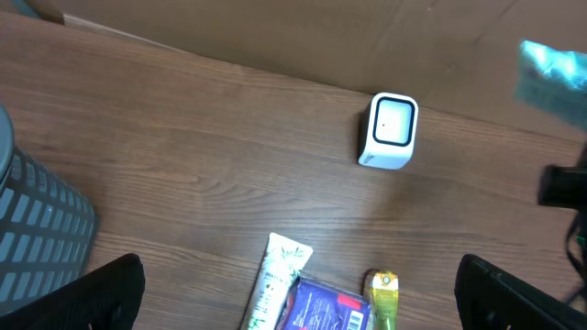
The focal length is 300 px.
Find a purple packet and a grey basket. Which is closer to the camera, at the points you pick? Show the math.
Purple packet: at (323, 308), depth ≈ 43.7 cm
Grey basket: at (48, 216), depth ≈ 33.4 cm
Compare the depths: 33.4 < 43.7
Closer to the camera: grey basket
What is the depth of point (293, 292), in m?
0.448
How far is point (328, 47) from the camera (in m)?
0.555
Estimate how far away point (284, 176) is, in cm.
55.7
